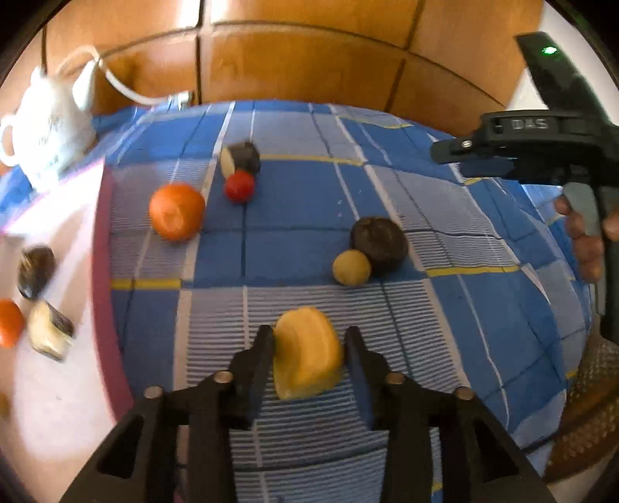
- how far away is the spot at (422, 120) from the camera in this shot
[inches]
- Approx. 17.3 inches.
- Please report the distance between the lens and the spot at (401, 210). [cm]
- Approx. 22.4 centimeters.
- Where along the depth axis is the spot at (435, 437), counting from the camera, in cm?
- Approx. 10.6 centimeters.
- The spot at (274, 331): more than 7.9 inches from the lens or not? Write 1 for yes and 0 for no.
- 0
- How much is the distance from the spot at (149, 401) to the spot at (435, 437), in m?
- Approx. 0.154 meters.
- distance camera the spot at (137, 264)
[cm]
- Approx. 14.2 centimeters.
